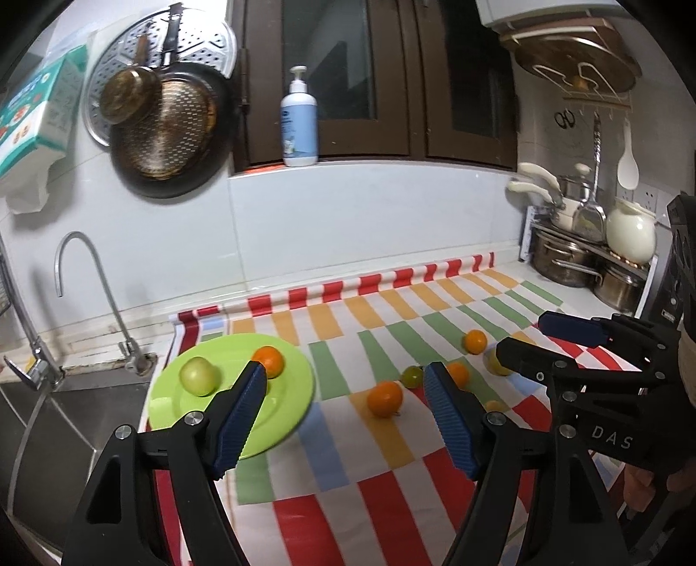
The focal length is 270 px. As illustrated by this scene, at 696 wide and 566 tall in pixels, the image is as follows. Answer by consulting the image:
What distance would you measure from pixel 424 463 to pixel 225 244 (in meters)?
0.429

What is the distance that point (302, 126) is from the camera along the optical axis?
0.376 metres

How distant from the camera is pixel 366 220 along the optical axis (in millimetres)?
487

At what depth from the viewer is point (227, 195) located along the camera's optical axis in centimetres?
38.4

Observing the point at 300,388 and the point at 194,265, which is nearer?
the point at 300,388

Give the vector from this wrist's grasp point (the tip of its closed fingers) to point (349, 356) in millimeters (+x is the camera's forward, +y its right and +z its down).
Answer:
(236, 7, 50)

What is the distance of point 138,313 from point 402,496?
51.7 centimetres

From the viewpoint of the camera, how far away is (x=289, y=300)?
18.92 inches

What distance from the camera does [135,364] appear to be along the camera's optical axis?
32.6 centimetres

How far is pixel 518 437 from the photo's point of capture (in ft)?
0.199

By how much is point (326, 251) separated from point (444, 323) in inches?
9.69

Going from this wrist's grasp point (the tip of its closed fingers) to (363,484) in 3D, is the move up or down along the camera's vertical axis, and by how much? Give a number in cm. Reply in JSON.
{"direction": "down", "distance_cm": 13.9}

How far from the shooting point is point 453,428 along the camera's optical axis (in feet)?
0.254

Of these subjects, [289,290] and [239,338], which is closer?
[239,338]

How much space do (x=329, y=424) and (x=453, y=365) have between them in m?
0.165

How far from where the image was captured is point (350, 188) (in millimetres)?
448

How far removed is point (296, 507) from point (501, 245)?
0.728 metres

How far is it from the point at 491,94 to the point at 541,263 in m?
0.492

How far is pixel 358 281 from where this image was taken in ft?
1.650

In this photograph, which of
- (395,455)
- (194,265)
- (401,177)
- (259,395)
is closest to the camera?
(259,395)

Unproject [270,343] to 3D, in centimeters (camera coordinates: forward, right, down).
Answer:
(37.2, -10.7, 6.8)

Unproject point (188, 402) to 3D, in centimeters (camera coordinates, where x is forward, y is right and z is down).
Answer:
(27.9, -19.9, 13.6)

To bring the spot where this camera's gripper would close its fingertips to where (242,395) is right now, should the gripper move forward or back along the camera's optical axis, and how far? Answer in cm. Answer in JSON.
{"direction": "back", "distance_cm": 4.1}

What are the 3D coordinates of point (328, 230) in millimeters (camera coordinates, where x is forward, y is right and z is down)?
(470, -30, -118)

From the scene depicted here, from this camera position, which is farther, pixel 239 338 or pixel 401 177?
pixel 401 177

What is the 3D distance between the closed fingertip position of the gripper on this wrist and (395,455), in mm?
165

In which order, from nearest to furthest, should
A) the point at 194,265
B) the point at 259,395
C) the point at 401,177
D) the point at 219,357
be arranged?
the point at 259,395 < the point at 219,357 < the point at 194,265 < the point at 401,177
